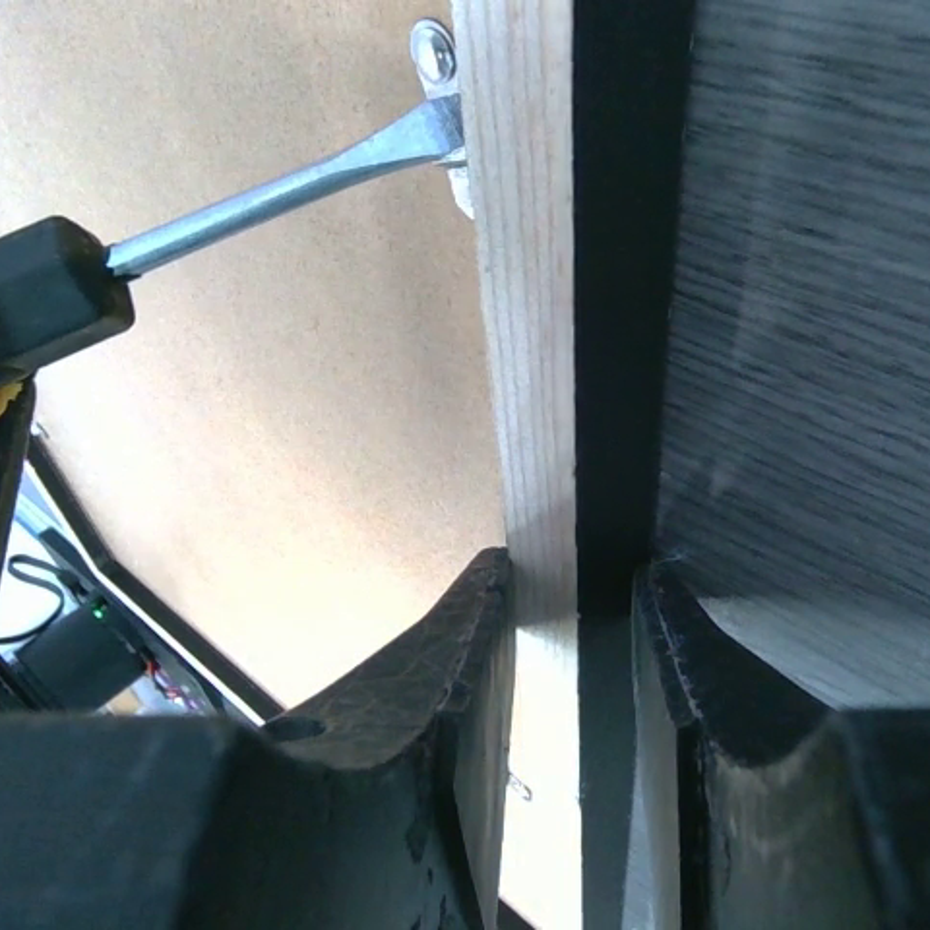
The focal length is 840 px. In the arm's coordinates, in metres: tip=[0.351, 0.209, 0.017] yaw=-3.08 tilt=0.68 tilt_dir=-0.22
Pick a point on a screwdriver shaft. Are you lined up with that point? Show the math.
Screwdriver shaft: at (423, 136)
Where the gripper would land if it went straight down: (592, 561)
Error right in the picture ≈ -0.013 m
Error up in the picture ≈ 0.076 m
Picture right, in the arm's axes = (cos(yaw), sin(yaw)) = (cos(-3.08), sin(-3.08)) = (-0.998, -0.062)
Picture up, in the arm's axes = (-sin(yaw), cos(yaw)) = (0.062, -0.998)
Move = error right × picture right + error up × picture up = -0.013 × (-0.998, -0.062) + 0.076 × (0.062, -0.998) = (0.018, -0.075) m
New position = tip + move = (0.351, 0.209) + (0.018, -0.075) = (0.369, 0.134) m
Length of the move = √(0.018² + (-0.075)²) = 0.077 m
Lined up (within 0.02 m)? 0.077 ≥ 0.02, so no
